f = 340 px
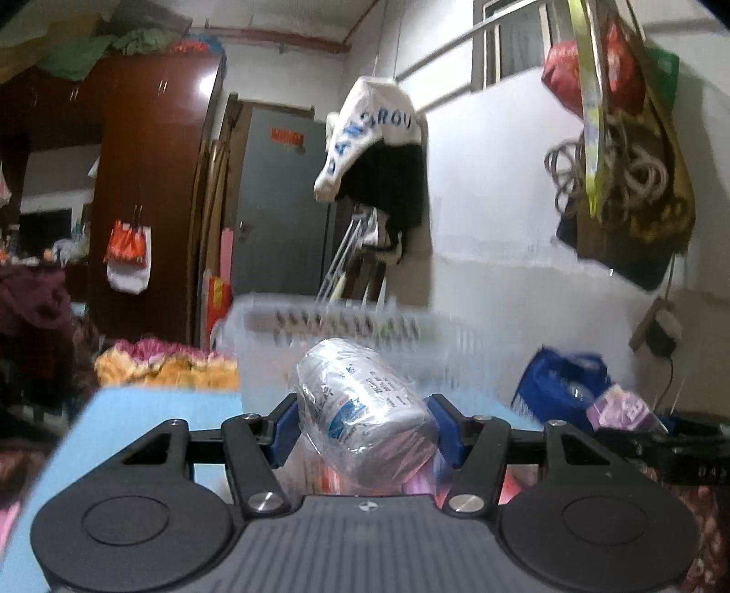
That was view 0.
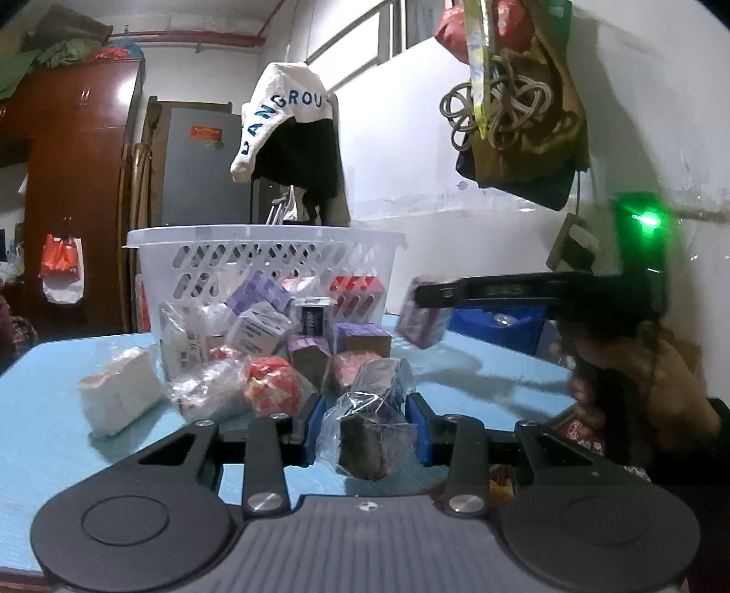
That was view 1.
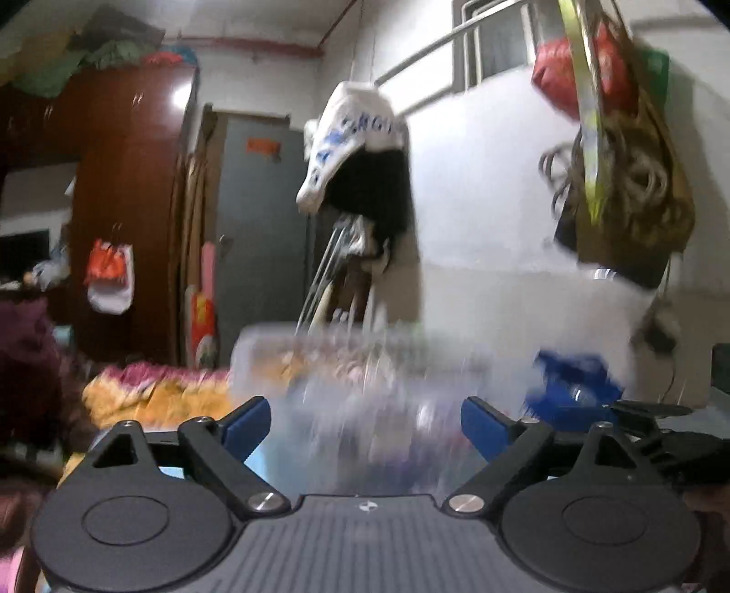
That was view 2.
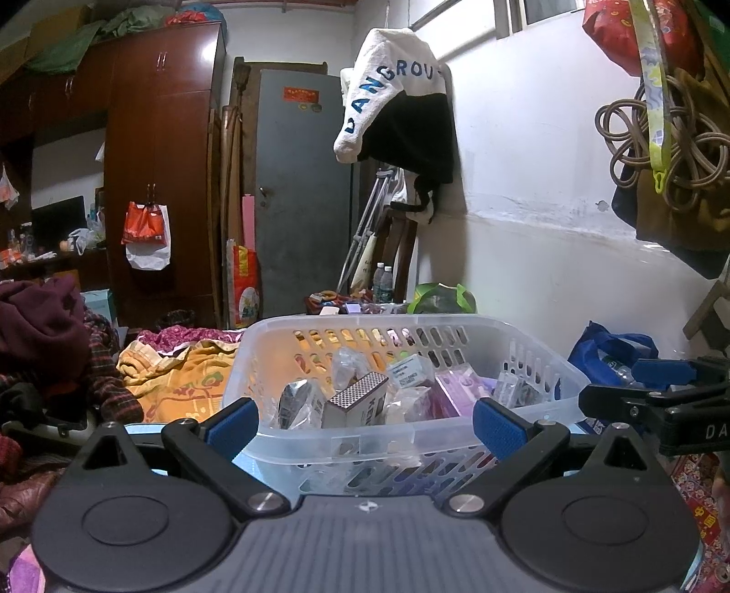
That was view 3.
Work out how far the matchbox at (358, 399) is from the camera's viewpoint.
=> 0.201 metres
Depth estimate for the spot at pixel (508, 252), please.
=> 1.014 metres
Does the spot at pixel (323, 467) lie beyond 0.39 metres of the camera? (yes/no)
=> no
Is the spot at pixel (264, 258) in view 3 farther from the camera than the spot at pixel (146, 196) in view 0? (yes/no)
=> yes
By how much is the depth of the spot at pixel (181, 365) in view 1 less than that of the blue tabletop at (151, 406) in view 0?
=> 0.121 metres
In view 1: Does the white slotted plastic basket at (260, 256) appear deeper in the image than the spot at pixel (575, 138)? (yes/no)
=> no
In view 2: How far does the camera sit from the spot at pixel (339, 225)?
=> 1.927 metres
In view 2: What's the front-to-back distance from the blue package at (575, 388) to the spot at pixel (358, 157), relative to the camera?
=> 0.537 metres
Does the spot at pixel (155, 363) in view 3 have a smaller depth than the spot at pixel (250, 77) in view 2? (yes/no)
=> yes
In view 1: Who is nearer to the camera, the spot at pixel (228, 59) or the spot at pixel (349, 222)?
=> the spot at pixel (349, 222)
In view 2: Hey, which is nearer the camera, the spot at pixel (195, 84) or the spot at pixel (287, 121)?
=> the spot at pixel (195, 84)
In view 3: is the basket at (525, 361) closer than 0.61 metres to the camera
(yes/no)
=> yes
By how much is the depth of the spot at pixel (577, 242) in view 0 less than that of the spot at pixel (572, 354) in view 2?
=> 0.205 metres
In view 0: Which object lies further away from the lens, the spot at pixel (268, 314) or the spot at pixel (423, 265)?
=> the spot at pixel (423, 265)
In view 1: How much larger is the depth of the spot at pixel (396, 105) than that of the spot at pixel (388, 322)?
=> 0.530 metres
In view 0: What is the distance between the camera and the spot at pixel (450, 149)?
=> 1.231 metres
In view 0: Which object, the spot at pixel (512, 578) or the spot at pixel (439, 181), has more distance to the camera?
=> the spot at pixel (439, 181)
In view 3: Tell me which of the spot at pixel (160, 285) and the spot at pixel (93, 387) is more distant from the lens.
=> the spot at pixel (160, 285)
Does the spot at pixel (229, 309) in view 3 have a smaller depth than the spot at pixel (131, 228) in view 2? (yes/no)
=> no
